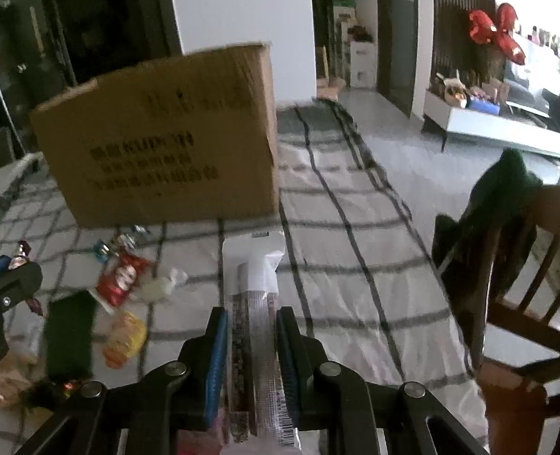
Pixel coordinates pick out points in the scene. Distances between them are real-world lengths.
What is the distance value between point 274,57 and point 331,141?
0.968m

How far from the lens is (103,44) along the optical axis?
105.4 cm

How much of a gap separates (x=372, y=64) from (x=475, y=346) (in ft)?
11.242

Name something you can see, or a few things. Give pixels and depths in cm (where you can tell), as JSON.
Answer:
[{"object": "long clear-wrapped snack bar", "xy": [253, 322]}, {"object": "pale wrapped sweet", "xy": [156, 289], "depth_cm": 20.3}, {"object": "flat dark green packet", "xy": [70, 336], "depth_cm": 16.7}, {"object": "orange packet", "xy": [126, 338], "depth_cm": 16.2}, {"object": "red packet", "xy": [121, 279], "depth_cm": 20.1}, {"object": "wooden chair", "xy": [529, 326]}]

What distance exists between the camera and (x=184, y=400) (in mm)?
60

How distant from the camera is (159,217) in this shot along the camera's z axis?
10.27 inches

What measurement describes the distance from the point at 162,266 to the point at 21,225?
294 millimetres

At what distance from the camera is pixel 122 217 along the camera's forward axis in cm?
26.0

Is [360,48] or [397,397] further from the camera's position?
[360,48]

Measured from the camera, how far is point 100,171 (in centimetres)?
22.0

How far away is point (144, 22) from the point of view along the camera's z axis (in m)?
1.029

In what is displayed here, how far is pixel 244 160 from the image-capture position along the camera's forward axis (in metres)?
0.220

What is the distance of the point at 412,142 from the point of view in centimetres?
196.4

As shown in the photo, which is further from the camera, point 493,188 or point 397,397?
point 493,188

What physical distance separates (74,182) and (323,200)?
0.255 m

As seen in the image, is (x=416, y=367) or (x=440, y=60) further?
(x=440, y=60)

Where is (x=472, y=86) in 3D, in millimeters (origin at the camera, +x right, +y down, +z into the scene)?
(1551, -1121, 1656)

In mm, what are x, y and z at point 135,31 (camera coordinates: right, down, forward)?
(-713, -1031, 1065)
